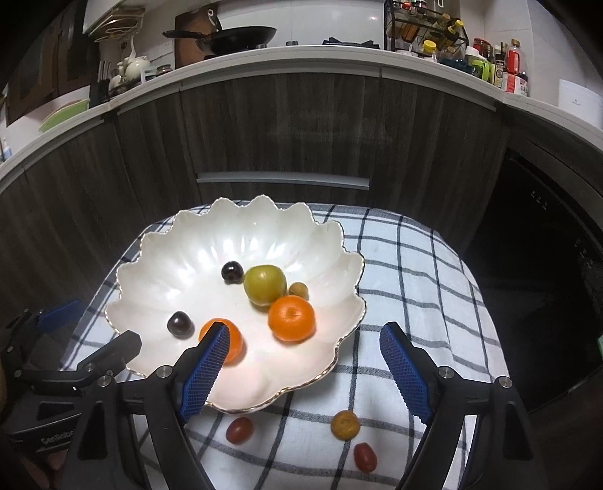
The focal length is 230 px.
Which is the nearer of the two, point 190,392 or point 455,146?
point 190,392

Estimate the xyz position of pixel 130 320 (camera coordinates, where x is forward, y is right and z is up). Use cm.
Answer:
(19.8, -19.4, -6.7)

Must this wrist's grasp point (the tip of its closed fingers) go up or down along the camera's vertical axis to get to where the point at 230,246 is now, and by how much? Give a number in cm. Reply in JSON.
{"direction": "up", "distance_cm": 5.6}

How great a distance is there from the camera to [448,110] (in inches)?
17.50

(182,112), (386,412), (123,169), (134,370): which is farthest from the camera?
(123,169)

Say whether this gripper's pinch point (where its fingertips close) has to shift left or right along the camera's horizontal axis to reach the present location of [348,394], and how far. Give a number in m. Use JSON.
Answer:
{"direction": "right", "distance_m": 0.041}

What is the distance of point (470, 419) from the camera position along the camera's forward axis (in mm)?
145

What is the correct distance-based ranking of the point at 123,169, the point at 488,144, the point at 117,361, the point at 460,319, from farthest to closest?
the point at 123,169 → the point at 488,144 → the point at 460,319 → the point at 117,361

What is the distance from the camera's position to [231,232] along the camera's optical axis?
33.1 cm

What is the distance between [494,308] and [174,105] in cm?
118.3

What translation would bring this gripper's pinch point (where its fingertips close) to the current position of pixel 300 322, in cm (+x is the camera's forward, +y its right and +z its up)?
(8.6, -0.5, -2.3)

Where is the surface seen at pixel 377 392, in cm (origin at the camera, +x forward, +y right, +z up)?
(19.1, 7.1, -12.9)

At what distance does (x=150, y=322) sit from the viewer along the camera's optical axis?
224mm

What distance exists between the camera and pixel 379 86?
45.4 cm

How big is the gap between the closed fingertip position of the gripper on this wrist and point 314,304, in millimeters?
135

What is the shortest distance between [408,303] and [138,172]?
3.384 feet

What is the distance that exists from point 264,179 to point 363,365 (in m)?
0.638

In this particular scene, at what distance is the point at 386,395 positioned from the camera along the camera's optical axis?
0.616 feet

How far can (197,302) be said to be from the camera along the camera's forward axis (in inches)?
10.59

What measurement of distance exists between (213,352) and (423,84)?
688 millimetres

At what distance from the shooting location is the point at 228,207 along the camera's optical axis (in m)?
0.327

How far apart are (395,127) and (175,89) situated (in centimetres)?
68.1

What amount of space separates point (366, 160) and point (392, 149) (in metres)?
0.083

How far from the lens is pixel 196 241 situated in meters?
0.314

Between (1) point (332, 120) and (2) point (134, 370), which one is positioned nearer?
(2) point (134, 370)

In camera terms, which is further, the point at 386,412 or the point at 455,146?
the point at 455,146

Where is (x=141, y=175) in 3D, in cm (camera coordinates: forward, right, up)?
(74.5, -68.2, 35.0)
